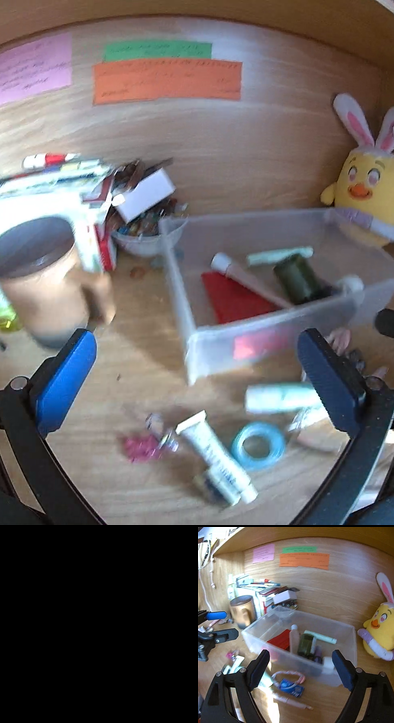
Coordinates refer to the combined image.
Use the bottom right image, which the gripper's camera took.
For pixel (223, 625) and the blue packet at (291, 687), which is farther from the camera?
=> pixel (223, 625)
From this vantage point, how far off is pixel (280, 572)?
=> 362 millimetres
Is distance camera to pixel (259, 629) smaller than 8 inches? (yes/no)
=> no
